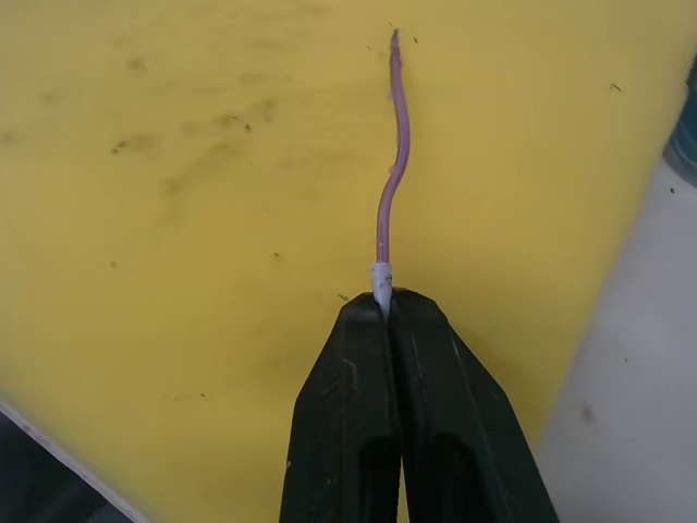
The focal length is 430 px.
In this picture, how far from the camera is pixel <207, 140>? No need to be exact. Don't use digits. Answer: fourteen centimetres
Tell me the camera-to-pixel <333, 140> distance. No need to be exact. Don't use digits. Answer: thirteen centimetres
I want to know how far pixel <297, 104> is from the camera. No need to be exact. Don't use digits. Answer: fourteen centimetres
